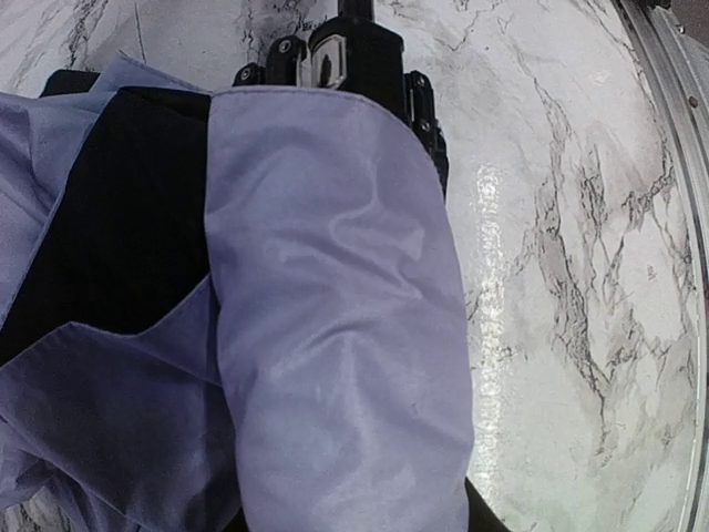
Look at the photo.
[INFO] camera depth of the spot at pixel column 487, row 295: 5in
[INFO] deeper object, the spot at pixel column 522, row 370 vs the spot at pixel column 666, row 154: the spot at pixel column 666, row 154
[INFO] the spot at pixel column 603, row 436 observed depth: 5in
[INFO] distance between the spot at pixel column 522, row 370 and the spot at pixel column 666, row 154: 6in
[INFO] lens-to-spot at pixel column 168, row 61 distance: 5in
[INFO] line length the spot at pixel column 374, row 99 to the spot at pixel column 487, row 295: 3in
